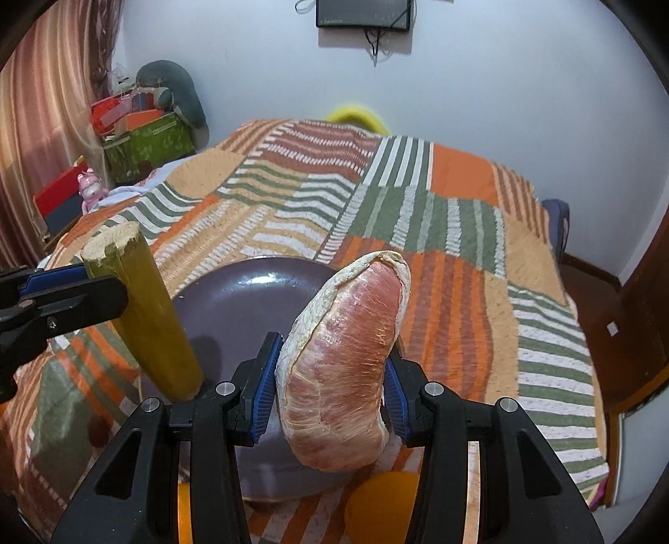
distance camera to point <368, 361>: 0.092 m
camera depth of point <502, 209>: 0.304 m
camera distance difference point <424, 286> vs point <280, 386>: 0.142 m
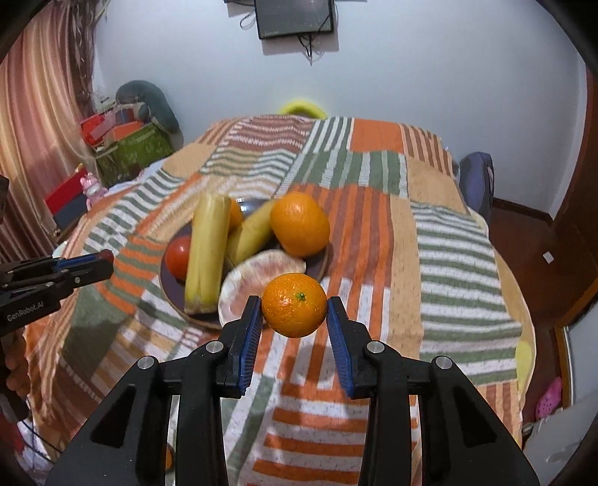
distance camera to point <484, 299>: 0.188 m
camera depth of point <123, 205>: 0.339 m
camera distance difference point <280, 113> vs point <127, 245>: 0.876 m
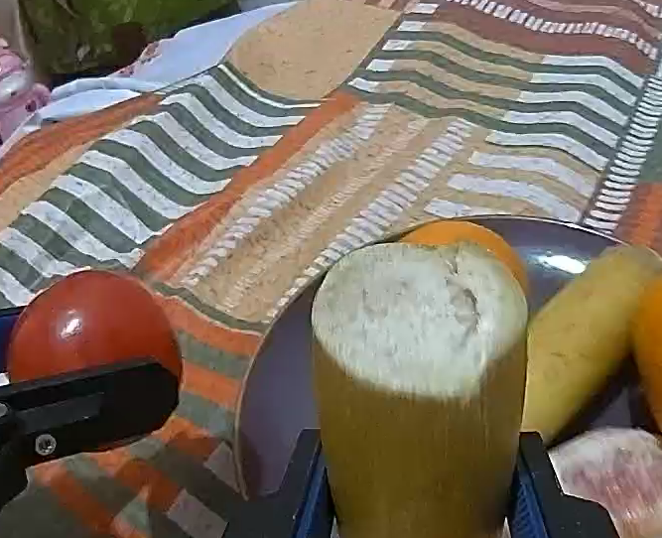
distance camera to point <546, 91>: 0.370 m
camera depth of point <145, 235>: 0.340 m
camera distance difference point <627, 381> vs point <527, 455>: 0.102 m
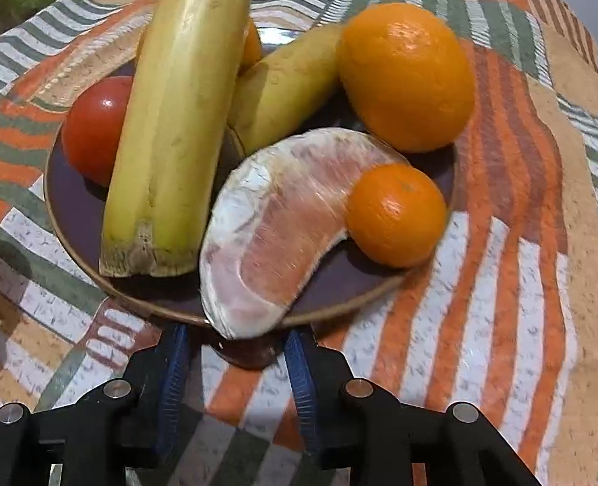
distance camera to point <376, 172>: 0.114 m
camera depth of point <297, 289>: 0.108 m
